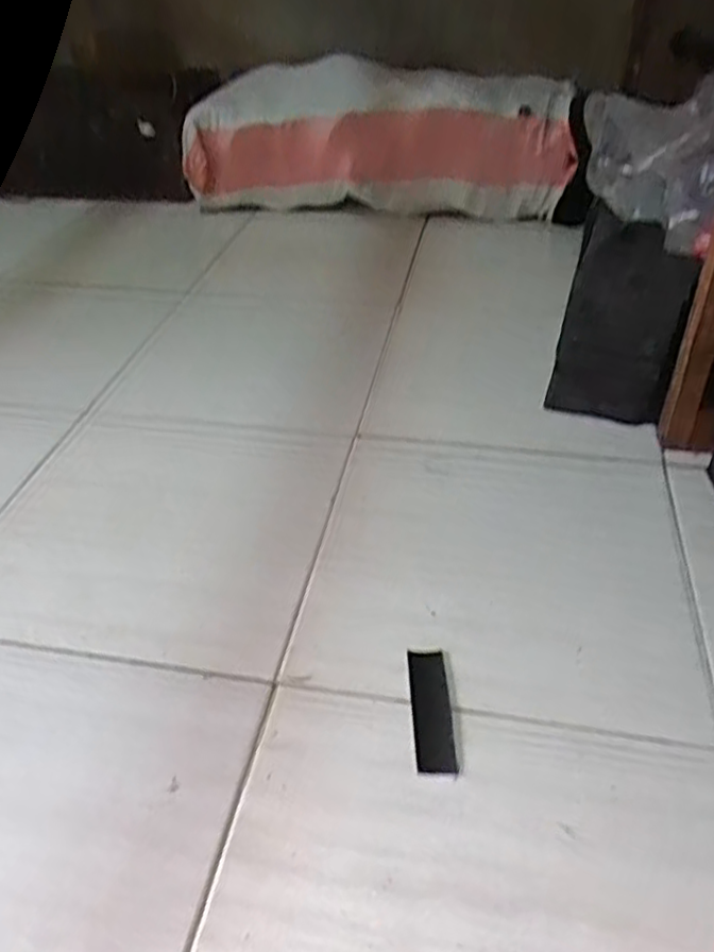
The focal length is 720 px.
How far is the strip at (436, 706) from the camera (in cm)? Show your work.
Endpoints: (424, 652), (439, 775)
Physical size ≈ 11.3 cm
Size in the image = sqrt((439 - 424)^2 + (775 - 652)^2) = 124 px
Distance = focal length * physical size / size in the image = 720 * 11.3 / 124 = 65.6 cm
